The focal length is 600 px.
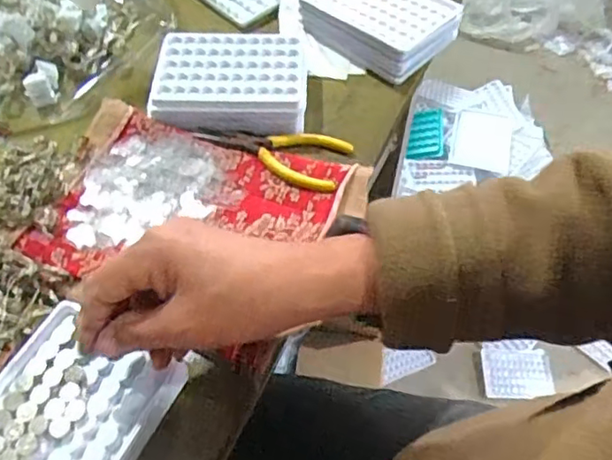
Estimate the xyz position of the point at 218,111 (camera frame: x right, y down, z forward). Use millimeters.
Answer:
(-70, -96, 482)

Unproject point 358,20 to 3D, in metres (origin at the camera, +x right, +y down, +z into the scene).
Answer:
(0.048, -0.190, 0.540)

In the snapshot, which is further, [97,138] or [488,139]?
[488,139]

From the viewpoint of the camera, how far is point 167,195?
0.448 meters

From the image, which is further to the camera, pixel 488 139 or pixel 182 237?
pixel 488 139

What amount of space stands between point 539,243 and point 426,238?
5.7 centimetres

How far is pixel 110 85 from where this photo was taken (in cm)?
53.6

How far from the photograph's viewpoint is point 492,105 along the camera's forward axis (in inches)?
40.59

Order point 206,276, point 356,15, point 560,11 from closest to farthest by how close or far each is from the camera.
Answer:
1. point 206,276
2. point 356,15
3. point 560,11

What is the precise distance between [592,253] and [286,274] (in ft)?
0.495

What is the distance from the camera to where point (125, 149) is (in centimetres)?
46.5

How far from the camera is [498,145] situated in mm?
980

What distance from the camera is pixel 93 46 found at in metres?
0.537

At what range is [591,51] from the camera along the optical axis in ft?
5.391

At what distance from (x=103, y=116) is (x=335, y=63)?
0.214m

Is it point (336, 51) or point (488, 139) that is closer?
point (336, 51)

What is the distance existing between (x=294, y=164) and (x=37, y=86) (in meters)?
0.242

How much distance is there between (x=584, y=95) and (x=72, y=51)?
1450 mm

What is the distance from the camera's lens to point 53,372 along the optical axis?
1.155ft

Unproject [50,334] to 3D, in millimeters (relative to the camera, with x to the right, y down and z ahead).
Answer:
(-158, 65, 368)

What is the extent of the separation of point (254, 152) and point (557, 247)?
0.256 meters

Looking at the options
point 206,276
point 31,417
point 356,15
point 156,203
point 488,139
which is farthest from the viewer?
point 488,139

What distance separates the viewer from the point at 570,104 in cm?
160.2
